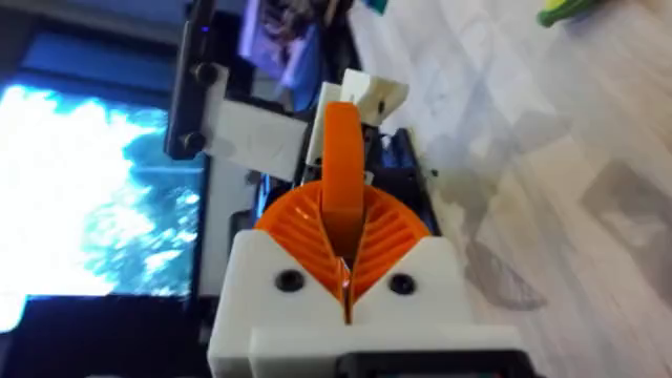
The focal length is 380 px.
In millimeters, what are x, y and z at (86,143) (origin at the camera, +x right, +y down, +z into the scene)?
(-1735, -273, 2620)

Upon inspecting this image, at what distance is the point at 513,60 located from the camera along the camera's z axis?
0.383m

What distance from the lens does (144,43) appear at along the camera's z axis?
10.713 ft

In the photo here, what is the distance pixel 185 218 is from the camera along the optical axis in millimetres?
2502

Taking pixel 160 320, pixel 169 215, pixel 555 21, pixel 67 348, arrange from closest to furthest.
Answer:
pixel 555 21 < pixel 67 348 < pixel 160 320 < pixel 169 215

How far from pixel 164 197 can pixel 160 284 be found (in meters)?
0.611

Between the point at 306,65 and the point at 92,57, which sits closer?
the point at 306,65

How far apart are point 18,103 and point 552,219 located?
3336 mm

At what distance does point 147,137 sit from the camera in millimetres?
2831

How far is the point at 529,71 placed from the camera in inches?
14.24

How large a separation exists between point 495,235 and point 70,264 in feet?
7.944

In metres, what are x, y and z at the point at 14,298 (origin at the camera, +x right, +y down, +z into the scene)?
(-1.624, 0.575, 1.909)

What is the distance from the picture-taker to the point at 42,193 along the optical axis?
2.309 meters

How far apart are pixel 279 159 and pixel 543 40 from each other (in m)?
0.265

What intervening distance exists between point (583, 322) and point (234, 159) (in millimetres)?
313

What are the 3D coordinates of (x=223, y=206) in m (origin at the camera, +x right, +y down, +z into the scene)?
(-0.763, 0.150, 2.494)

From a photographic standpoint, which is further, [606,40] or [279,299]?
[606,40]

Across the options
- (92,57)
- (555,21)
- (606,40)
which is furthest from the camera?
(92,57)

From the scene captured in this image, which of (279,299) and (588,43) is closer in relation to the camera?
(279,299)

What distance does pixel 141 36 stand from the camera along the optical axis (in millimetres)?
3289

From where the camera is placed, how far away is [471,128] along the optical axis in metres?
0.434

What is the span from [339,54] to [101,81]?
8.994 ft

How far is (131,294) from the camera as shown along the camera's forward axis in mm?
2133
